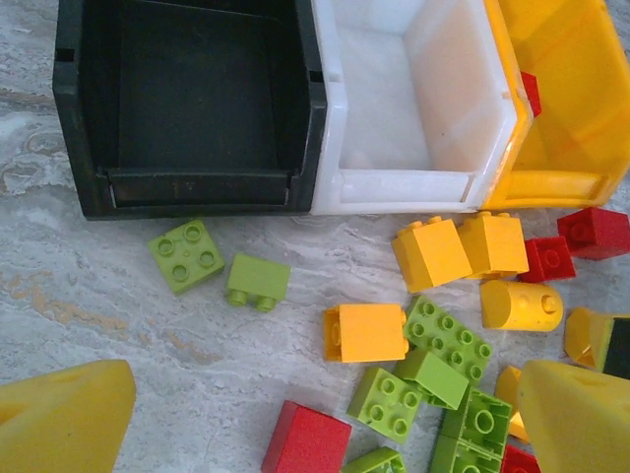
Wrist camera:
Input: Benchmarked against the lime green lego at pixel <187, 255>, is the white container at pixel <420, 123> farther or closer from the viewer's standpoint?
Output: Farther.
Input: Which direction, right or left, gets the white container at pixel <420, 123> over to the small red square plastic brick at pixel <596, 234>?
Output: Right.
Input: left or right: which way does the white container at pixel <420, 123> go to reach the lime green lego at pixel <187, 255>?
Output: Left.
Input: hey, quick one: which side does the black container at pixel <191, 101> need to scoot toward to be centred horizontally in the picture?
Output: Right.
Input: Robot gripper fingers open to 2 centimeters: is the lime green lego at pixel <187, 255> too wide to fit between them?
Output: Yes.
